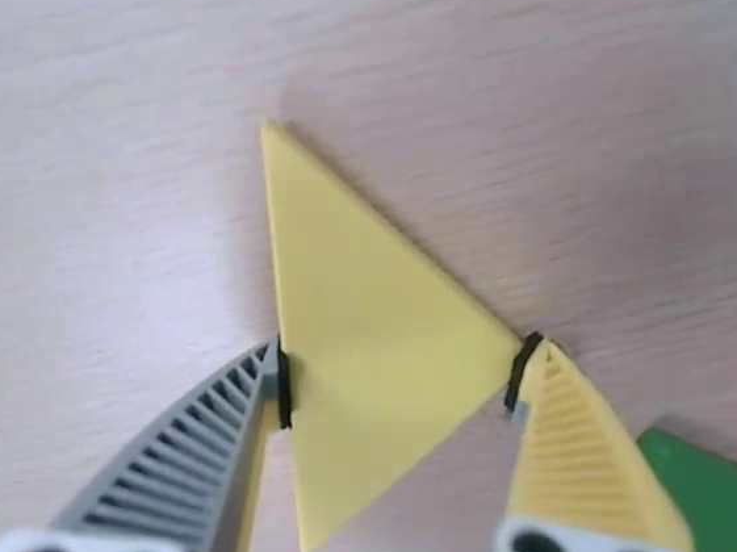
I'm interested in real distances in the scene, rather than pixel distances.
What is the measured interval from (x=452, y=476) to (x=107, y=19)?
4.74 inches

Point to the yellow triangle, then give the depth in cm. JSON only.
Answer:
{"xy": [363, 341], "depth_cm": 12.1}

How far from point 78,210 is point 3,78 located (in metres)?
0.026

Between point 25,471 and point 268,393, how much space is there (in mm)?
72

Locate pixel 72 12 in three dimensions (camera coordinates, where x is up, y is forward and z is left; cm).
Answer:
(4.3, 9.6, 4.9)

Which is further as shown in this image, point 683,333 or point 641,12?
point 683,333

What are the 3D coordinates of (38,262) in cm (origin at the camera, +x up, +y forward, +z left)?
(0.3, 11.6, 6.5)

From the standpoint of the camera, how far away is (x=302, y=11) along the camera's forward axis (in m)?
0.096

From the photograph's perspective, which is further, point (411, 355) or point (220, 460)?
point (411, 355)

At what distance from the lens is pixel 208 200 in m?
0.111

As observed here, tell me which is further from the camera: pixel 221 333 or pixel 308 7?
pixel 221 333

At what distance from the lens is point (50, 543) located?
0.230ft

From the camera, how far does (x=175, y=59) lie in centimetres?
10.0

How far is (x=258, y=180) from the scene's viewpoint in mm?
111

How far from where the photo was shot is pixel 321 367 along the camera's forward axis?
0.123 metres

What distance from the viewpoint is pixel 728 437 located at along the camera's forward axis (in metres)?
0.139

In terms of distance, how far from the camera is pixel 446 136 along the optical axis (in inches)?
4.22
